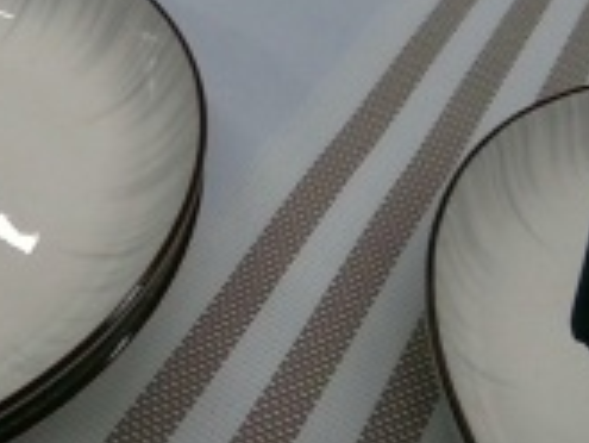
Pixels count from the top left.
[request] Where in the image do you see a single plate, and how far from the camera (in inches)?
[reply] (519, 319), 8 in
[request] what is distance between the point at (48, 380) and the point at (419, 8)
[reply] 8 in
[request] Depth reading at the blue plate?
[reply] I'd need a view that shows the blue plate, and this one doesn't.
